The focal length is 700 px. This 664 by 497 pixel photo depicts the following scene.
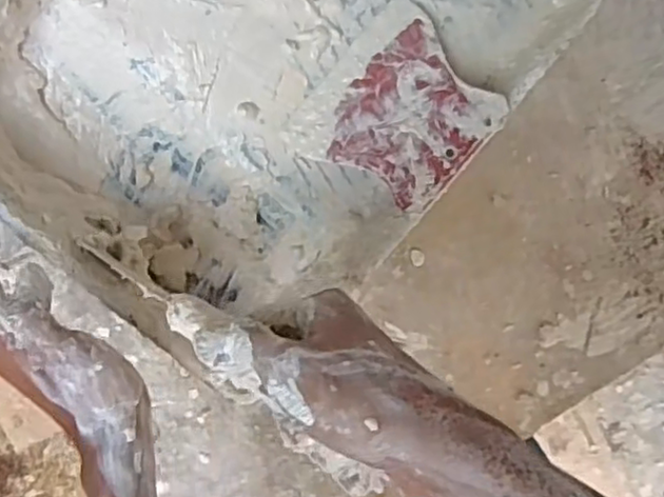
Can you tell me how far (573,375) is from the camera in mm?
586

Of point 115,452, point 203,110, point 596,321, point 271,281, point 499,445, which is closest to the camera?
point 499,445

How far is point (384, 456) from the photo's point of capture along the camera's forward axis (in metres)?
0.282

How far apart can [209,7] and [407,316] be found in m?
0.270

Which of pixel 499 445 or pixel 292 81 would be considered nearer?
pixel 499 445

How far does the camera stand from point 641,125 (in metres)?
0.535

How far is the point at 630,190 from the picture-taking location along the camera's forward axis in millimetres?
551

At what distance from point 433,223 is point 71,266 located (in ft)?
0.855

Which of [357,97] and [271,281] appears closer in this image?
[357,97]

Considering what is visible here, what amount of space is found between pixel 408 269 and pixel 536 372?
5.42 inches

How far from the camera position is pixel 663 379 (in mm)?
1248

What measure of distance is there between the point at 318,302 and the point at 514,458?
107 mm

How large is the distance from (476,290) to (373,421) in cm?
28.5

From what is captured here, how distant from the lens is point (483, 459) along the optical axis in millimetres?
271

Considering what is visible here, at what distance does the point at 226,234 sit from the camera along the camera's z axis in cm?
48.2

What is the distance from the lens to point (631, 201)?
55.5cm

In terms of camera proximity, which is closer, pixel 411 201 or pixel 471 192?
pixel 411 201

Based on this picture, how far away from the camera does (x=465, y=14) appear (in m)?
0.459

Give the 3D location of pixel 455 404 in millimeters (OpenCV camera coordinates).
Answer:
(47, 58, 287)

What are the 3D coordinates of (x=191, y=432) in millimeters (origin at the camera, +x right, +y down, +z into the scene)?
(-106, 133, 536)

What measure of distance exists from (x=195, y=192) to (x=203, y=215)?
0.058ft

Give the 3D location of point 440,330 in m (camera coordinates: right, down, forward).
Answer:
(0.080, 0.058, 0.551)

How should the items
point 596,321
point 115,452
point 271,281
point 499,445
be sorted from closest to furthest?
point 499,445 → point 115,452 → point 271,281 → point 596,321
